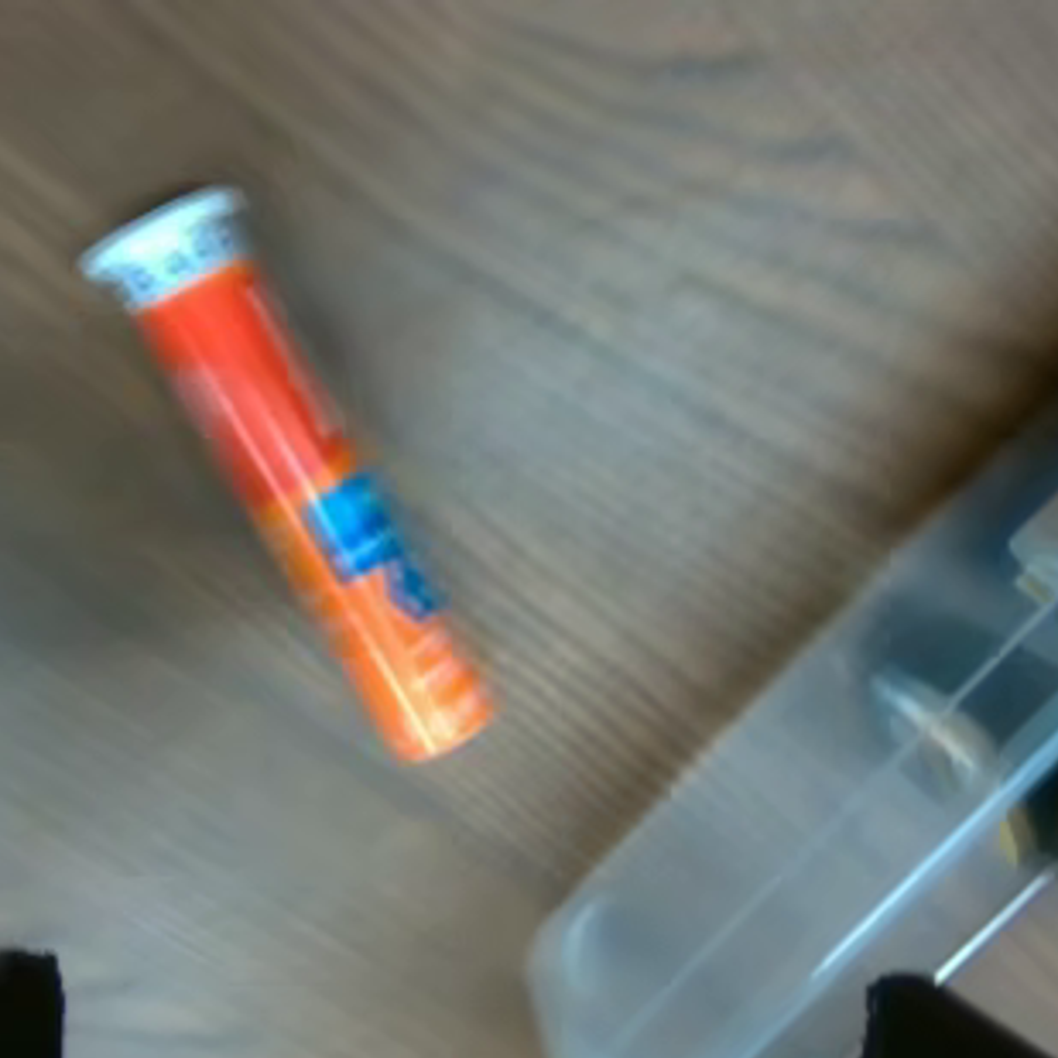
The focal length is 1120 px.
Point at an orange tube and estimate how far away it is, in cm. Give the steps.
Position in the image: (172, 261)
Edge pixels: (150, 212), (423, 758)
Size in the image = √((423 - 150)² + (758 - 212)²) = 610 px
Physical size ≈ 13.8 cm
Depth = focal length × physical size / size in the image = 1120 × 13.8 / 610 = 25.3 cm
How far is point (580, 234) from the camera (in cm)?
27.0
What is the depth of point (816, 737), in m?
0.318
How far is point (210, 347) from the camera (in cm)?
24.0
